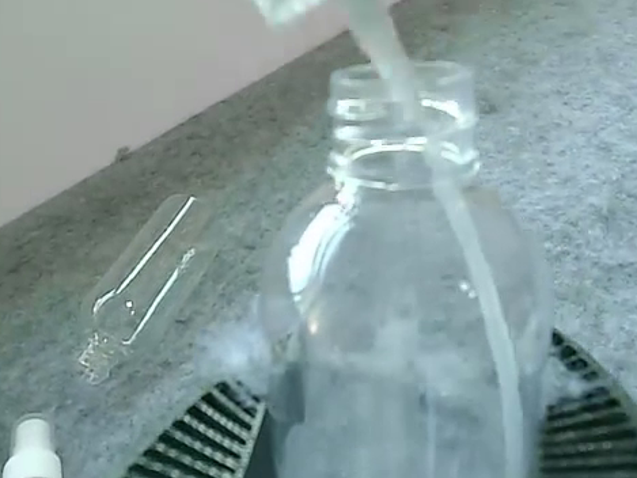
Which is farther from the spot the photo was taken from, pixel 14,174 or pixel 568,117? pixel 14,174
Which is farther from the spot the photo was taken from, pixel 129,52 or pixel 601,194? pixel 129,52
Which is farther from the spot the photo was taken from, pixel 626,144 or pixel 610,27? pixel 610,27
How far from the camera would you say pixel 599,90 is (cm)? approx. 39.1 cm
How much is the distance from pixel 129,52 to pixel 626,144 (cm)? approx. 34.0 cm
